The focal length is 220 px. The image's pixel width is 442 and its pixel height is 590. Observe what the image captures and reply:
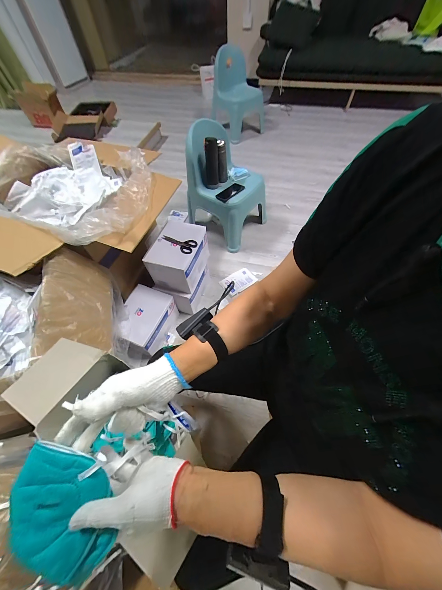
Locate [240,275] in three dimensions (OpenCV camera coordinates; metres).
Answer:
(0.120, -0.114, 1.335)

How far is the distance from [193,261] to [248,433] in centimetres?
75.2

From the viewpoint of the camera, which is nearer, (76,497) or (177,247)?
(76,497)

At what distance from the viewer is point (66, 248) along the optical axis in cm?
74.0

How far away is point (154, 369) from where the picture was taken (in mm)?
340

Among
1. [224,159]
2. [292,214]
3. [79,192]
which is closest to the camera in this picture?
[79,192]

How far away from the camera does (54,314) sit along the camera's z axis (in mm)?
601

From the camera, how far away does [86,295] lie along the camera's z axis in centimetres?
71.8

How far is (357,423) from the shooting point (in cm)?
23.3

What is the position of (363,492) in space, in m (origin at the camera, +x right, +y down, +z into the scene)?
(0.161, 0.223, 0.251)

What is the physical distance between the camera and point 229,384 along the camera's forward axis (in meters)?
0.56

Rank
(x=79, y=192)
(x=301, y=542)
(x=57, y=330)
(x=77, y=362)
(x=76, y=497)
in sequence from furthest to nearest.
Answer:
(x=79, y=192), (x=57, y=330), (x=77, y=362), (x=76, y=497), (x=301, y=542)

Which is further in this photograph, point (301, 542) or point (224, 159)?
point (224, 159)

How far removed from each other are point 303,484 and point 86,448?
0.942 ft

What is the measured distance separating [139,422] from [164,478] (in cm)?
8.5

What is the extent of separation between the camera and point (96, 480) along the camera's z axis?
0.851ft

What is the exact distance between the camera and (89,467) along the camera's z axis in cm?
26.1

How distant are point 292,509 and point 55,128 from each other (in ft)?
9.71

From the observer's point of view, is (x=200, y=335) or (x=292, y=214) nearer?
(x=200, y=335)

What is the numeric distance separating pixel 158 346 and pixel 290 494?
91.4 cm

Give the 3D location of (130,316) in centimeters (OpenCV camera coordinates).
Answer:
(-40.9, 9.9, 100.3)

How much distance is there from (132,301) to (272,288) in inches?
32.42

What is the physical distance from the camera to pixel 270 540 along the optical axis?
0.758 ft
